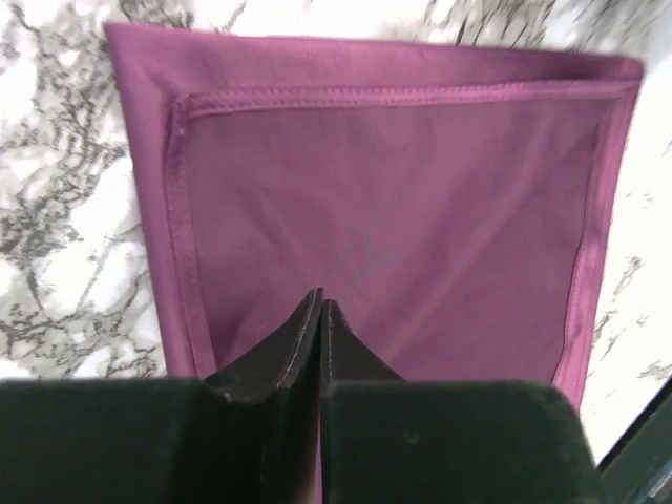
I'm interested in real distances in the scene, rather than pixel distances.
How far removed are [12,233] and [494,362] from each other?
24.1 cm

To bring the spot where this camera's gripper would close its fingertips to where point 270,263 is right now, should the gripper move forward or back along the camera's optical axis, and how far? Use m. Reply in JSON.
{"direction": "forward", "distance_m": 0.033}

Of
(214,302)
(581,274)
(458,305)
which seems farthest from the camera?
(581,274)

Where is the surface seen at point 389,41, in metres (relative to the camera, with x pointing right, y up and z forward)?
(0.021, 0.091, 0.173)

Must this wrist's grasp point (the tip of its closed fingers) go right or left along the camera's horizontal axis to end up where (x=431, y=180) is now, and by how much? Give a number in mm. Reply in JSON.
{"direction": "right", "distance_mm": 51}

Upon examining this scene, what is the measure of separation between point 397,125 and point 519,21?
3.05 inches

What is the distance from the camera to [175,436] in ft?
0.100

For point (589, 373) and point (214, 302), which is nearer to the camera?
point (214, 302)

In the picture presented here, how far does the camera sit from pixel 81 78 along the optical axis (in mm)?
143

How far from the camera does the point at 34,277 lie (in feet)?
0.508

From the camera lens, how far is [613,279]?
0.850ft

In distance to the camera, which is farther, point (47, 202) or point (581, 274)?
point (581, 274)

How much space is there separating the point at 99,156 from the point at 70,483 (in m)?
0.151

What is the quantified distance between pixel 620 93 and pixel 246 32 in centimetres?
19.1

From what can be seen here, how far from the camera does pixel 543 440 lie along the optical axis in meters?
0.030

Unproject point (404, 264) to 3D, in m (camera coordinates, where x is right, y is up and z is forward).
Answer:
(0.033, -0.003, 0.203)

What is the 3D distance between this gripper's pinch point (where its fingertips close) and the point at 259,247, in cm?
4.7

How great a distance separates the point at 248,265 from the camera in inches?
7.05

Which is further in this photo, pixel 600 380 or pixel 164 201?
pixel 600 380

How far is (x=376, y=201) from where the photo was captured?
7.49 inches

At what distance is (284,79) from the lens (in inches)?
6.38

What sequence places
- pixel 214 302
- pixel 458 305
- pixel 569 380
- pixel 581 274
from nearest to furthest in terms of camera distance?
1. pixel 214 302
2. pixel 458 305
3. pixel 581 274
4. pixel 569 380

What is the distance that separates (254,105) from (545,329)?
20.7 cm

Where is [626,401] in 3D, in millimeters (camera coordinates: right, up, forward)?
(212, -107, 300)

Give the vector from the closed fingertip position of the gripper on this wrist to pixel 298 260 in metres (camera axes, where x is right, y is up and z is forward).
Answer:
(-0.012, 0.017, 0.037)

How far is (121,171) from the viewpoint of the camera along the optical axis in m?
0.155
